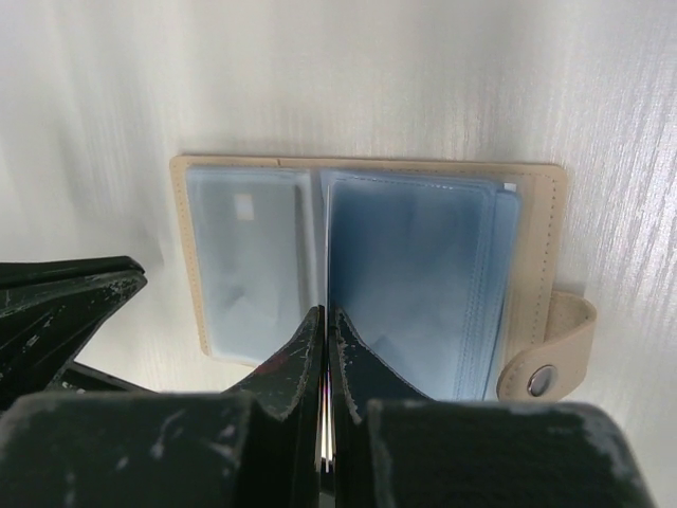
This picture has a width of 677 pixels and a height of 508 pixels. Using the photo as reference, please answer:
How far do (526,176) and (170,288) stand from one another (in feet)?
0.592

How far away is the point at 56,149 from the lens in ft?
0.750

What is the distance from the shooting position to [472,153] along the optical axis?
0.135 meters

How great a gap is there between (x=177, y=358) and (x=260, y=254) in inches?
4.08

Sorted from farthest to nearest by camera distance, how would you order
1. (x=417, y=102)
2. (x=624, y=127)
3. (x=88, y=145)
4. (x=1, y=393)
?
1. (x=88, y=145)
2. (x=1, y=393)
3. (x=417, y=102)
4. (x=624, y=127)

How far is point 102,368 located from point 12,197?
126 millimetres

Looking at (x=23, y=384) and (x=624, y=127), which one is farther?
(x=23, y=384)

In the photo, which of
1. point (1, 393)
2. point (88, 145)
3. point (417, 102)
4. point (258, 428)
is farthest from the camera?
point (88, 145)

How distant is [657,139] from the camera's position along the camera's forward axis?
0.371 feet

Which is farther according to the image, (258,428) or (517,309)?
(517,309)

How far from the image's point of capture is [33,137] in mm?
234

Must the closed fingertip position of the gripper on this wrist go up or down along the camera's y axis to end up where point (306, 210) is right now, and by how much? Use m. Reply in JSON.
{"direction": "up", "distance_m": 0.039}

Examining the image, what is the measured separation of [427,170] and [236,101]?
3.31 inches

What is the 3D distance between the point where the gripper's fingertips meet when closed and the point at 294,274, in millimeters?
34

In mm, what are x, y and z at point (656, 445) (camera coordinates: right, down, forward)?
(108, 64, 139)

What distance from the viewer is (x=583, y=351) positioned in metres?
0.130

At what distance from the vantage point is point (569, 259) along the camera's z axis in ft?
0.435

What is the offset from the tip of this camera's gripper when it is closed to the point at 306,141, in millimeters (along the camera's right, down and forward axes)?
(-9, -65, 11)

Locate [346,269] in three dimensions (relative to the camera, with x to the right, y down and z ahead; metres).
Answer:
(0.003, 0.004, 0.156)

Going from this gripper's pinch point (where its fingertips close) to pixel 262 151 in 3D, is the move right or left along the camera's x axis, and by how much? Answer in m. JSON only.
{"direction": "left", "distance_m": 0.027}

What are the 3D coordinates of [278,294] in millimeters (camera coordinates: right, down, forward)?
(-26, 16, 183)

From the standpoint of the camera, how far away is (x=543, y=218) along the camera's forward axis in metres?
0.132

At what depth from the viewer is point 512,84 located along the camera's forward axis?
124mm

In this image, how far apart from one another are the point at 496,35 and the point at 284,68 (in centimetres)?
7.5

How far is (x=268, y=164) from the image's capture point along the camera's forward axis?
0.170 m

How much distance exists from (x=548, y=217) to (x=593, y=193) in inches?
0.56
